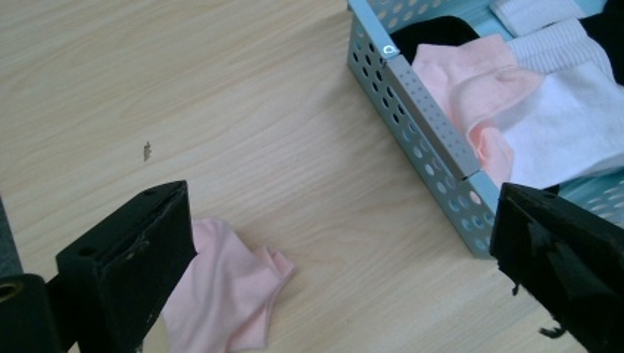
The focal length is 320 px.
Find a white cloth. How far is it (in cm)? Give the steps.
Location: (562, 128)
Edge pixels: (550, 75), (578, 176)
Apparent size = √((578 - 550)² + (176 - 75)²) = 105 px
Physical size ≈ 7.8 cm
Depth = focal length × physical size / apparent size = 320 × 7.8 / 105 = 23.8 cm
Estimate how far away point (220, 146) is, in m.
0.255
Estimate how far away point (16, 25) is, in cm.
28.3
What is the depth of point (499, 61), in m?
0.248
